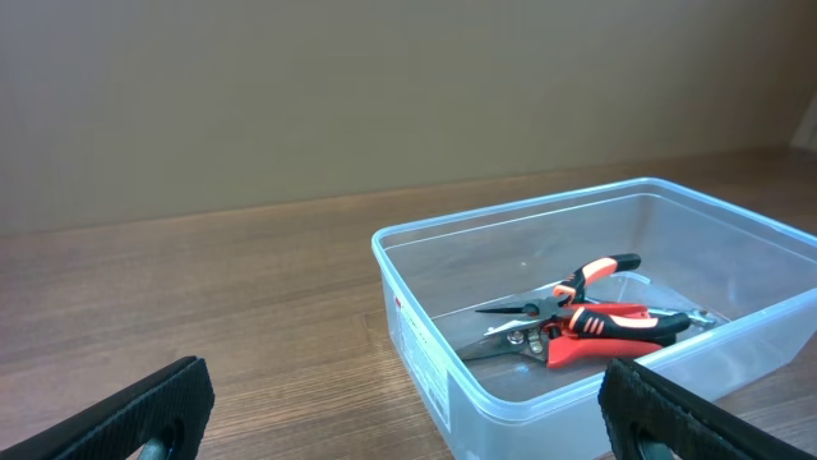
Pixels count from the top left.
Measured left/right from the fingertips, the pliers at pixel (x=594, y=320) sits 148 millimeters right.
Along where the gripper points, the separation between its tips and the pliers at pixel (x=594, y=320) is 196 millimeters.
